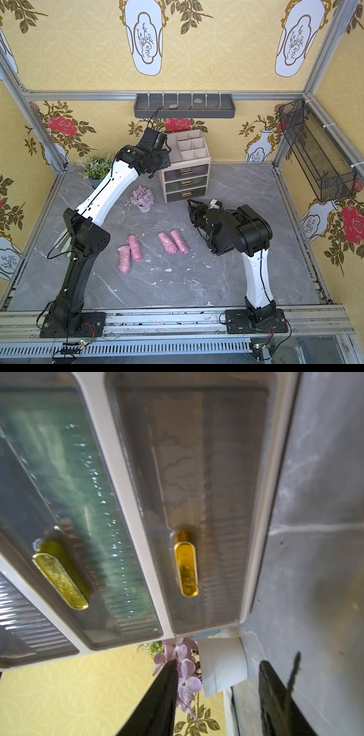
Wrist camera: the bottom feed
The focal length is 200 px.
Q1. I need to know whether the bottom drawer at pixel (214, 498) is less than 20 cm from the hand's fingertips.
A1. yes

